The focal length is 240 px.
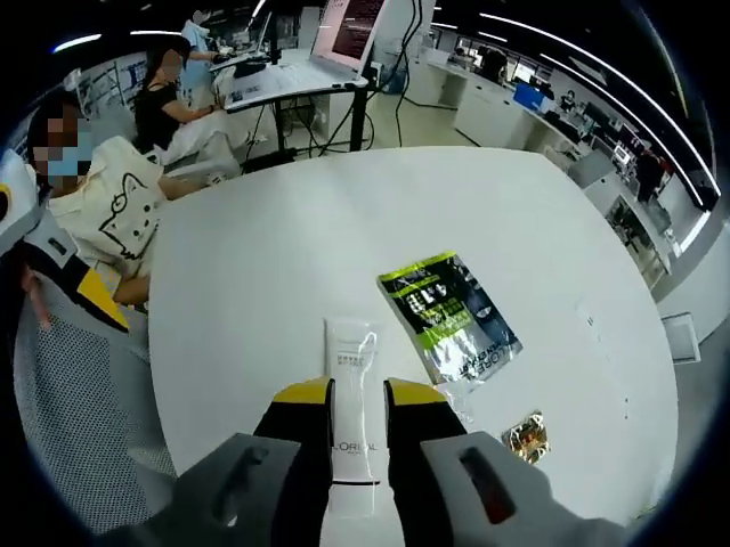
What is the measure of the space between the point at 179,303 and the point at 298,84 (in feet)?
1.360

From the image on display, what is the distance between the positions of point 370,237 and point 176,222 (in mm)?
306

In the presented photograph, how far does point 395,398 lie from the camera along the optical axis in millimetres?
95

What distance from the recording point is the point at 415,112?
252.9cm

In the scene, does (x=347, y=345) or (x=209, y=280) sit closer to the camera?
(x=347, y=345)

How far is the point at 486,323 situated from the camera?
249 millimetres

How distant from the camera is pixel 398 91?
111.12 inches

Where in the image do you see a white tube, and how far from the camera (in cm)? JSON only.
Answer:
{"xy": [353, 439], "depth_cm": 17.7}

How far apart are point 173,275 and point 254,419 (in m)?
0.209

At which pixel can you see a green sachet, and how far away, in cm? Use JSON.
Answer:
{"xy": [449, 318], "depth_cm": 24.9}

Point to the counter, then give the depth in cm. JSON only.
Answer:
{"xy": [262, 274], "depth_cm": 26.1}

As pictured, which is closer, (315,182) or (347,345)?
(347,345)

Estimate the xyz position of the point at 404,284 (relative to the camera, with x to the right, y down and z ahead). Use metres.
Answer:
(0.048, 0.011, 0.270)

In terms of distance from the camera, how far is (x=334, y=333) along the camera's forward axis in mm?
232

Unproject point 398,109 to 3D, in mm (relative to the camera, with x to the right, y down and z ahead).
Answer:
(463, -2056, 2481)

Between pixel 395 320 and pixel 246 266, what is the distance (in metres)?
0.181

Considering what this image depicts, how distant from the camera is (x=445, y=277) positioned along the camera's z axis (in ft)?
0.920

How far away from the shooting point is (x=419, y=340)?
0.234 metres

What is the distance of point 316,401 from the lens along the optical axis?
8.2 centimetres

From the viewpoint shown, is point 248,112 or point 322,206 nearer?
point 322,206
